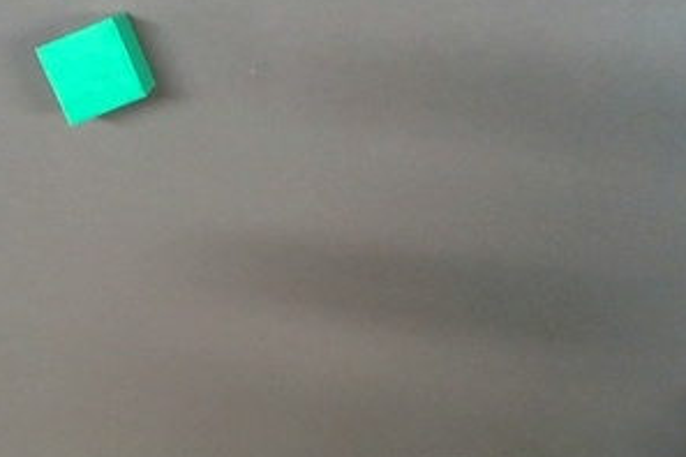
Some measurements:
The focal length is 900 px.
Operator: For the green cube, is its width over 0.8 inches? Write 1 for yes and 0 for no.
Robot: 1
